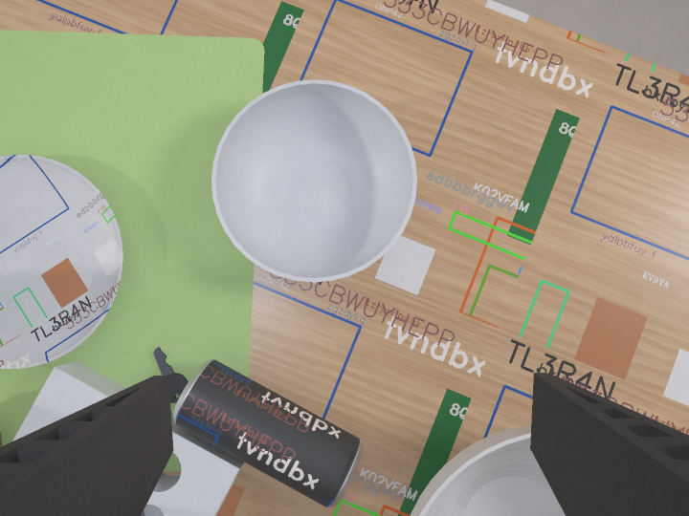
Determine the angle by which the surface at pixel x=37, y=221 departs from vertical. Around 90 deg
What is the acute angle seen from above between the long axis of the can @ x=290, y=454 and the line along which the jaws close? Around 29 deg
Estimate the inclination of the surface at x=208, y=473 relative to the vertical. Around 90 deg
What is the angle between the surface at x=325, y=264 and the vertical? Around 38 deg
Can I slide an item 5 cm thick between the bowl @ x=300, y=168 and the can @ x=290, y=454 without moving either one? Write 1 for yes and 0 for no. 1
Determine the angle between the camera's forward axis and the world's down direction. Around 4 deg
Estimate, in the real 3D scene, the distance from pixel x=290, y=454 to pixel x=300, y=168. Around 22 cm
